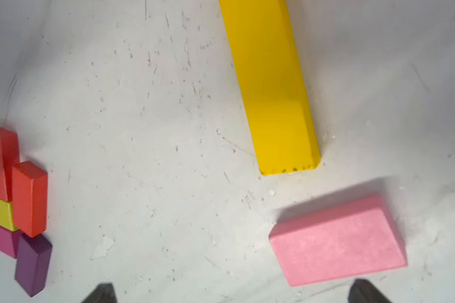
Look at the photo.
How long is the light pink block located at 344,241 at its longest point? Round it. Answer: 6 cm
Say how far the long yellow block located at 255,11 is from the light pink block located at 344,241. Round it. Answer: 11 cm
